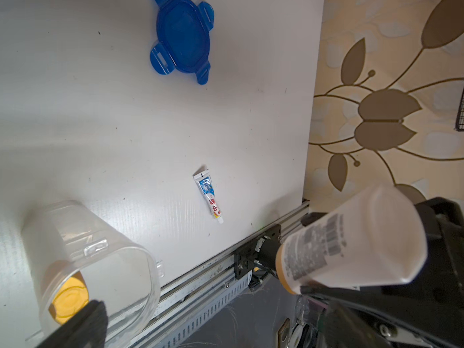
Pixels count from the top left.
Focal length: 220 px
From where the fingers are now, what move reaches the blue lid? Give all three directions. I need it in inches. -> In the tool frame, the blue lid is offset from the fingertips by 1.6 in to the left, 5.4 in up and 11.7 in forward.
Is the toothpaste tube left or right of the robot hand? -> Compared with the jaws, the toothpaste tube is off to the left.
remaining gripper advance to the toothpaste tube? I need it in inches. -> For the fingertips to be even with the toothpaste tube, the arm must advance 11.1 in.
